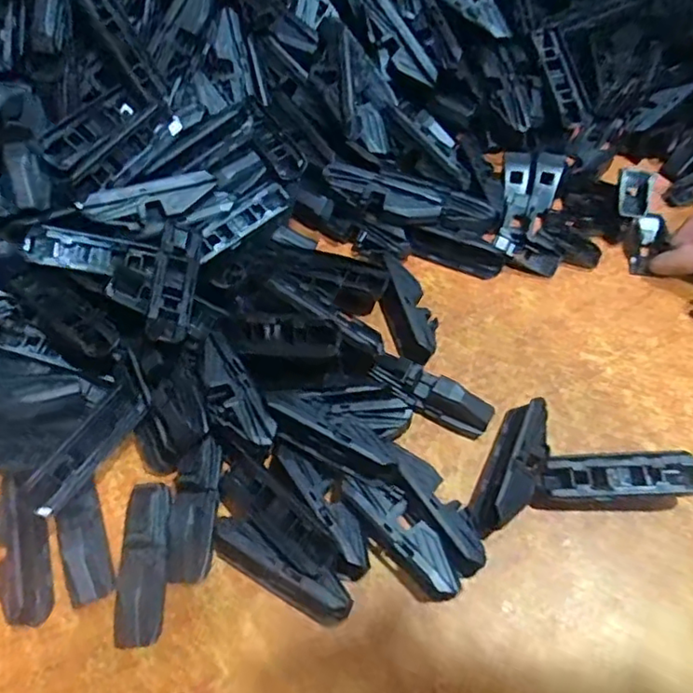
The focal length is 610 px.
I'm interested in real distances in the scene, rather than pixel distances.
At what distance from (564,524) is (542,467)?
3.0cm

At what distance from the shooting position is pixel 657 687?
0.868ft

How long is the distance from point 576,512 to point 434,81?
0.282 m

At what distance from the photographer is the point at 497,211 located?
0.378 meters

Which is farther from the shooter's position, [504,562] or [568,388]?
[568,388]

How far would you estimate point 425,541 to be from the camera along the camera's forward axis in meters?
0.281

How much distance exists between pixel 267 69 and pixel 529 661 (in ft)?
1.231

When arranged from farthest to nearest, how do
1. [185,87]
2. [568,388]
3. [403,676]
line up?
1. [185,87]
2. [568,388]
3. [403,676]

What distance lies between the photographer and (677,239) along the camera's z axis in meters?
0.364

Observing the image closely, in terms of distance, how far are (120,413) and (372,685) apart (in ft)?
0.582

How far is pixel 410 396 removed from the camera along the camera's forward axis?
32.9 cm

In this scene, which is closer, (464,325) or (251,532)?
(251,532)

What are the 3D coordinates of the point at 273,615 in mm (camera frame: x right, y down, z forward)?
(-34, 125, 284)

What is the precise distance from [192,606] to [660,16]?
496 mm

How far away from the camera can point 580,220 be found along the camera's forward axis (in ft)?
1.268

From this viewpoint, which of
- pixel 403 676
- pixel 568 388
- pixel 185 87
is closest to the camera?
pixel 403 676

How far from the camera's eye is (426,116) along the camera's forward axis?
0.416m

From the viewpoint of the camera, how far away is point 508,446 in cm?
31.5

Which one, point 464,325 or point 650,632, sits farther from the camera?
point 464,325

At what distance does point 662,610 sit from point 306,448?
17.9 centimetres

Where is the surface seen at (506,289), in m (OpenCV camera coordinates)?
(0.096, -0.035, 0.370)

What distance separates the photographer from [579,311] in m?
0.359

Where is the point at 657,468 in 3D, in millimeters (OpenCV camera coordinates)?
(149, 58, 293)
